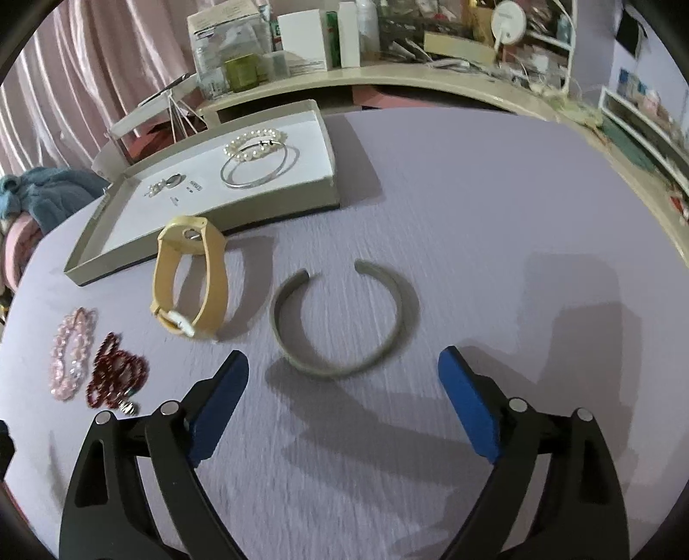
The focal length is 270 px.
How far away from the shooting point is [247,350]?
5.17 inches

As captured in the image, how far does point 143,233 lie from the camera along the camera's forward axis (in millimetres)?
205

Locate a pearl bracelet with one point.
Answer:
(254, 144)

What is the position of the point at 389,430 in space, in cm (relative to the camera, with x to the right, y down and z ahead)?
(2.0, 6.7, 10.3)

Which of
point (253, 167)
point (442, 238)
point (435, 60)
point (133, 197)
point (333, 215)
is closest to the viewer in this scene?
point (442, 238)

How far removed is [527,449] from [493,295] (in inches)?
3.96

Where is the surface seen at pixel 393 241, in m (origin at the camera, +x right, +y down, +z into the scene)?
(0.031, -0.024, 0.162)

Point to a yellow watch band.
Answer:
(191,280)

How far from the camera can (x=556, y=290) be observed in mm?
129

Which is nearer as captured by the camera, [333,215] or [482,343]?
[482,343]

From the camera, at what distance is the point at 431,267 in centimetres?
14.9

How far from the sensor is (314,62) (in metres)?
0.501

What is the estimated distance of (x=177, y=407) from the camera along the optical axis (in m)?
0.065

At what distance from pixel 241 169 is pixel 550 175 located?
1.033 feet

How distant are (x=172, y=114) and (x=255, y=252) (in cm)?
56.5

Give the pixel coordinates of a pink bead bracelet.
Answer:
(71, 351)

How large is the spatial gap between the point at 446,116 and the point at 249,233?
0.273m

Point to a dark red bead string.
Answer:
(114,377)

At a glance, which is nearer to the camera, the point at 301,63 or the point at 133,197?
the point at 133,197

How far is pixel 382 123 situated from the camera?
262 mm

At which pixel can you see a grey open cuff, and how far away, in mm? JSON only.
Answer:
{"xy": [344, 319], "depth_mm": 137}

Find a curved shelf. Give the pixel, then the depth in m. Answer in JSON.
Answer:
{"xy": [387, 76], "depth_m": 0.461}

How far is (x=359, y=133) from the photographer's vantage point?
251 mm
